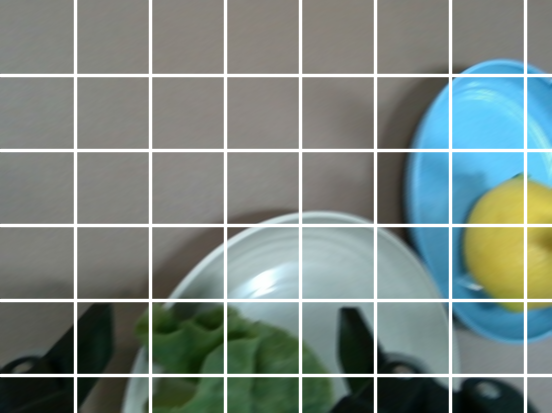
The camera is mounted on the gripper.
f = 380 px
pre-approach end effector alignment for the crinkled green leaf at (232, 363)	2 mm to the right, 21 mm down
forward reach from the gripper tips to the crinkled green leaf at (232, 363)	6 mm
